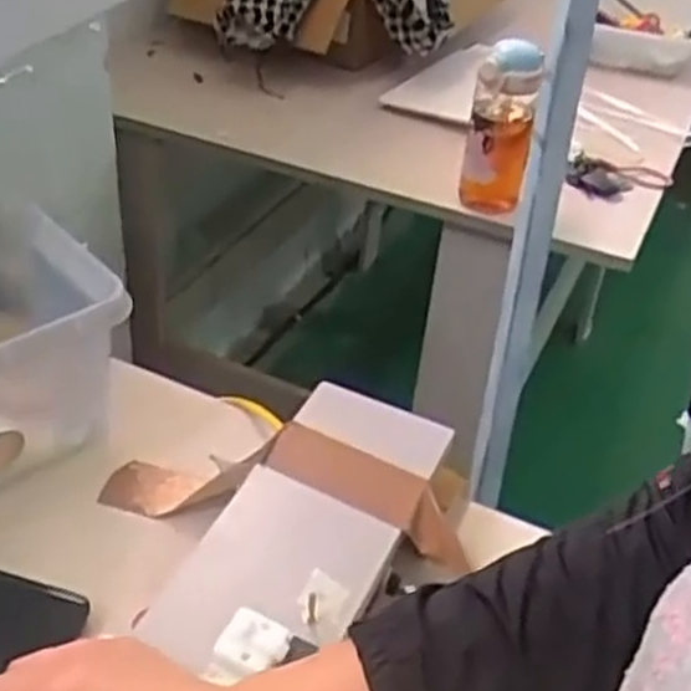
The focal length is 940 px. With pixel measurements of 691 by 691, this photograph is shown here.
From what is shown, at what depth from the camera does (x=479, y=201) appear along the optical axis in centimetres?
116.0

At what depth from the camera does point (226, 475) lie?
0.723m

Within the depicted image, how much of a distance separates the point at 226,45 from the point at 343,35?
7.37 inches

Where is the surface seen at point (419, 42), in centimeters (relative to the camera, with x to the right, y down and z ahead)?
(11.5, -47.0, 144.2)

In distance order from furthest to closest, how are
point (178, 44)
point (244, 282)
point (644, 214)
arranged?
point (244, 282)
point (178, 44)
point (644, 214)

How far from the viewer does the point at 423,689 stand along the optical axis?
414 mm

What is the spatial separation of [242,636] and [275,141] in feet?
3.026

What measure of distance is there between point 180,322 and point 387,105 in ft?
2.110

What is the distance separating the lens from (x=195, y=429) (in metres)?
0.802

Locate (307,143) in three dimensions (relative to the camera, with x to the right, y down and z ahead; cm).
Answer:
(-5.3, -28.4, 130.7)

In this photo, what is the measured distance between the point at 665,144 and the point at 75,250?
0.972 meters

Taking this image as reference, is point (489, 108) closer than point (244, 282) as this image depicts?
Yes

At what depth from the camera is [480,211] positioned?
3.820 ft

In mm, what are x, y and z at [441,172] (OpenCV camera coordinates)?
(130, -235, 1269)

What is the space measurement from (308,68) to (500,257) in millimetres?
476

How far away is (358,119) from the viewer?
1.364m

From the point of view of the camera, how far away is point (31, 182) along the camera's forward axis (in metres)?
1.290

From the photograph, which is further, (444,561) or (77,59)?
(77,59)

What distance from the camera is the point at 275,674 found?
0.435m

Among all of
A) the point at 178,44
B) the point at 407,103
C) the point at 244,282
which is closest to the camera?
the point at 407,103

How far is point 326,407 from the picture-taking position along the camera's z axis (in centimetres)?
72.0

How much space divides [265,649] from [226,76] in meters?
1.115

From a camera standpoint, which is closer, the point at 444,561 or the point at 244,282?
the point at 444,561
